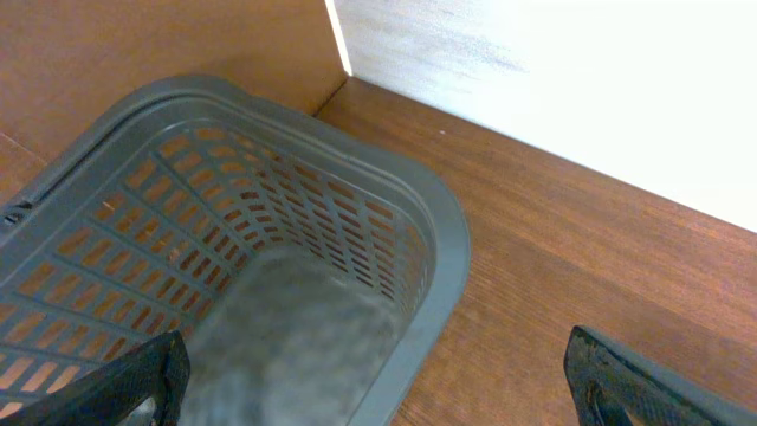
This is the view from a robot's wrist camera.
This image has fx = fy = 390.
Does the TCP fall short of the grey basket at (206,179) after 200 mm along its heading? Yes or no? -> yes
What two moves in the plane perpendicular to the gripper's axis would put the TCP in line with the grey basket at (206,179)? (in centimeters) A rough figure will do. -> 18 to the left, then 7 down
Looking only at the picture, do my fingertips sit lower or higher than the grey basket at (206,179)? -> lower
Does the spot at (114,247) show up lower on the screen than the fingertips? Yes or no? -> no
